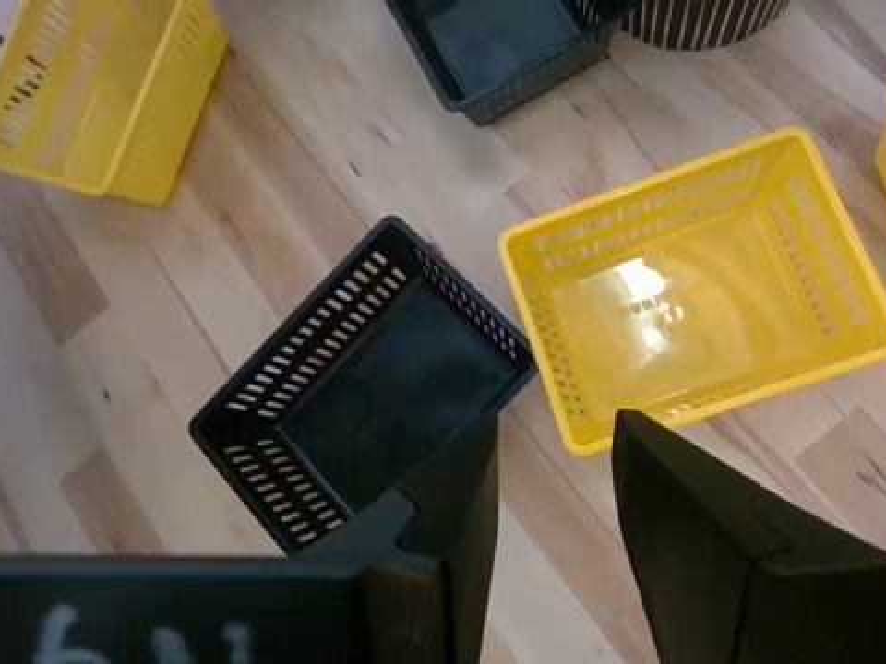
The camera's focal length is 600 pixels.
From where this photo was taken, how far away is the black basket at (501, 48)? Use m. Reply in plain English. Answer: Approximately 0.372 meters.
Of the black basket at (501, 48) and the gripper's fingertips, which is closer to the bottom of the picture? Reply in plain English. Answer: The gripper's fingertips are nearer the bottom of the picture than the black basket at (501, 48).
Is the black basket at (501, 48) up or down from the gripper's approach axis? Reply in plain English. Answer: Go up.
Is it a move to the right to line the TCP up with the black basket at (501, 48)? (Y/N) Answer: N
